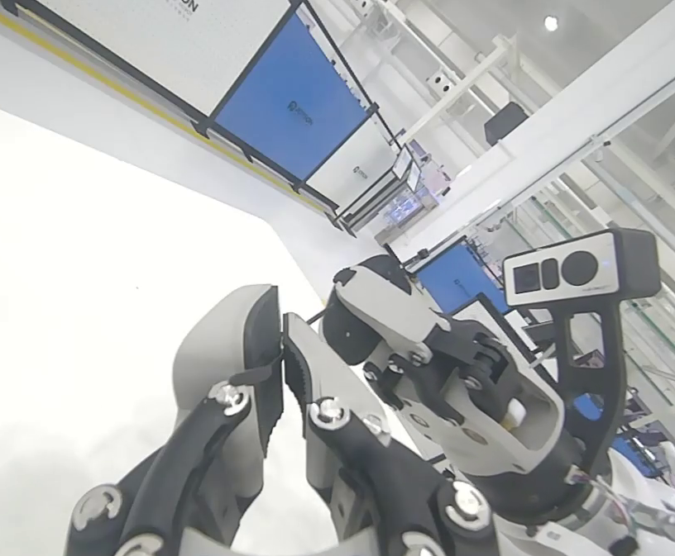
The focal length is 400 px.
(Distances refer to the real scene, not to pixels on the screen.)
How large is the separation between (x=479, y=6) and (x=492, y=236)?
2.53m

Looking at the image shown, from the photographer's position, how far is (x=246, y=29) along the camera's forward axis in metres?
2.17

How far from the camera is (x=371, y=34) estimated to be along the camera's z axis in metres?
4.77

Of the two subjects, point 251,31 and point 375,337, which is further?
point 251,31

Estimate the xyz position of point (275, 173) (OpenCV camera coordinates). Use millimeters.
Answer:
(-539, -891, 3257)

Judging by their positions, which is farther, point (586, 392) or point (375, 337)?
point (586, 392)

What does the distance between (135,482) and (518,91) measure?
511.9 centimetres

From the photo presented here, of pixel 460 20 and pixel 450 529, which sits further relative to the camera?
pixel 460 20

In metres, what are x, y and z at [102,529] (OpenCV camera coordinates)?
(-0.043, 0.046, 0.059)

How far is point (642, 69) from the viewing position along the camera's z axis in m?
2.87

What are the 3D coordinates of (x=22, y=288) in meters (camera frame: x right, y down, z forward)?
(-0.236, 0.007, 0.250)

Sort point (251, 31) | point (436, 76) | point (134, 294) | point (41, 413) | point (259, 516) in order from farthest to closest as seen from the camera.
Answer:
point (436, 76) > point (251, 31) > point (134, 294) > point (259, 516) > point (41, 413)

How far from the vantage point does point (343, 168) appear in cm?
379.5

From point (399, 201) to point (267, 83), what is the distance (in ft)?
7.33

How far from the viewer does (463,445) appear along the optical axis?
187 mm

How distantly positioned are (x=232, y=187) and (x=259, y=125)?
584mm

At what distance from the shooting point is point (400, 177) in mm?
4175

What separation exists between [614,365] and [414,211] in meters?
4.20

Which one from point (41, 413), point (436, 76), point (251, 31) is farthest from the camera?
point (436, 76)

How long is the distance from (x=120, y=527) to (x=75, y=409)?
0.22 m

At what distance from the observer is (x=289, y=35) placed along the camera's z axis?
234.6 centimetres

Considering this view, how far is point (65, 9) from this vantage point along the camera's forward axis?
5.336 ft

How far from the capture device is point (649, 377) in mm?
4312
